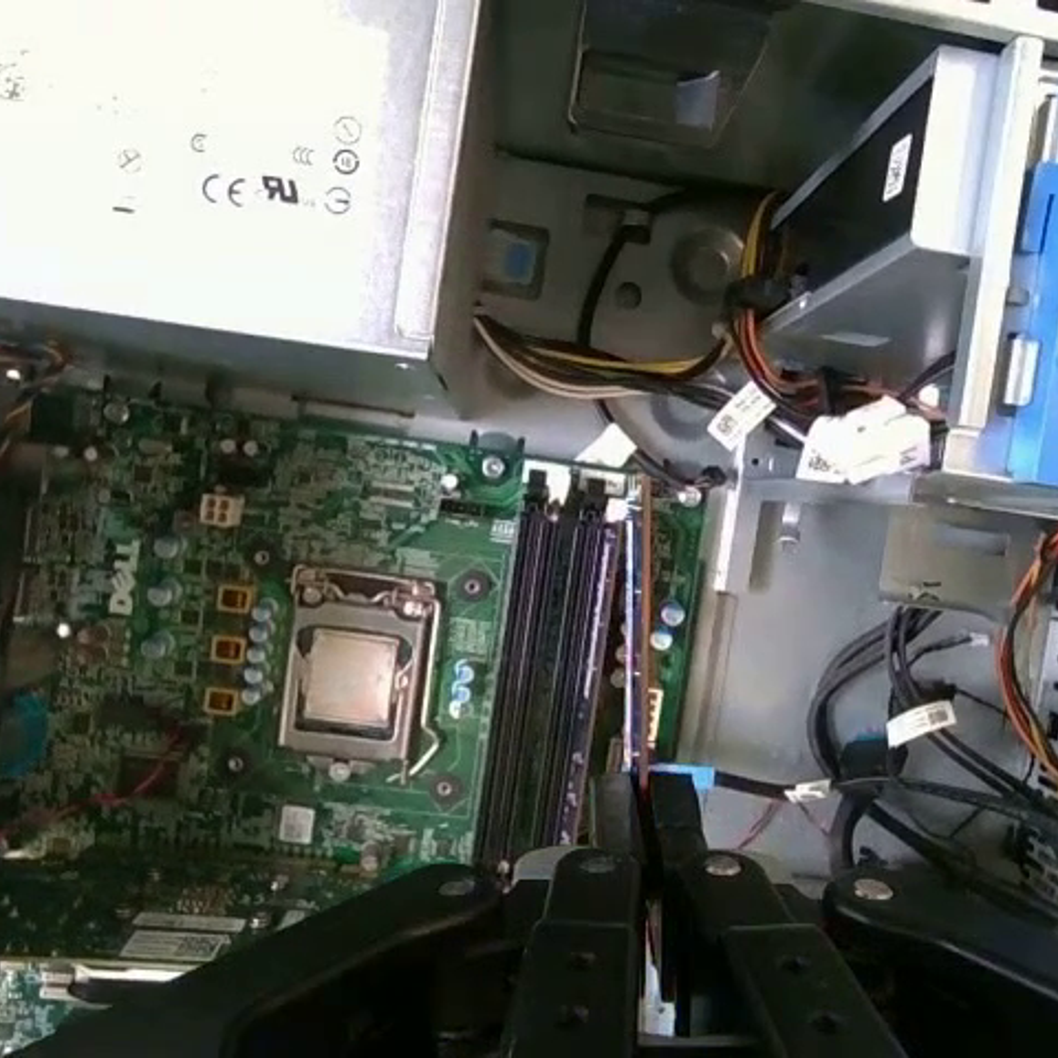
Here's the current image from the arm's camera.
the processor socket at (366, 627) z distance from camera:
31 cm
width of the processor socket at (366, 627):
5 cm
